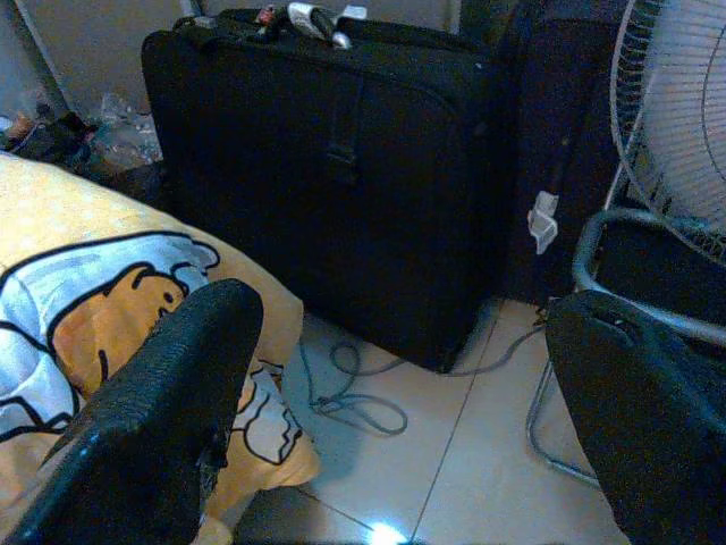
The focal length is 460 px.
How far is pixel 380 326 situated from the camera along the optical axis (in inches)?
36.19

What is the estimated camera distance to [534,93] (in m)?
0.740

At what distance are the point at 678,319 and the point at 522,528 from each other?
1.442 ft

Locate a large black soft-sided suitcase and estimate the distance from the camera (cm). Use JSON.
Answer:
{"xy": [330, 159], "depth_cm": 70.8}

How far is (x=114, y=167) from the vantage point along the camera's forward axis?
3.503 feet

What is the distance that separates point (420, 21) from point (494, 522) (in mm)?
838

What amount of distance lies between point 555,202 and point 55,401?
2.582ft

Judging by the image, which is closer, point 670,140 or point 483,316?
point 670,140

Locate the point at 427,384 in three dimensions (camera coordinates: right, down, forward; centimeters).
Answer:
(11.7, 21.4, 92.4)

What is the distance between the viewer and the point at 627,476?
7.6cm

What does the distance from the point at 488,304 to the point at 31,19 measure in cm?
140.7

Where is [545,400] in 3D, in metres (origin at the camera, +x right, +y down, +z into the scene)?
(0.341, 0.238, 0.897)

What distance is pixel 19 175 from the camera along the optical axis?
1.418 feet

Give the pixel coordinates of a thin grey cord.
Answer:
[405, 420]

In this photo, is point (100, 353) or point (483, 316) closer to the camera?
point (100, 353)

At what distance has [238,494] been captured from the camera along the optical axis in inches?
21.84

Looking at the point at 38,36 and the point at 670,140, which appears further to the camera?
the point at 38,36

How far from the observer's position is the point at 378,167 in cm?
67.8

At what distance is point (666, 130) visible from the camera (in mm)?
461
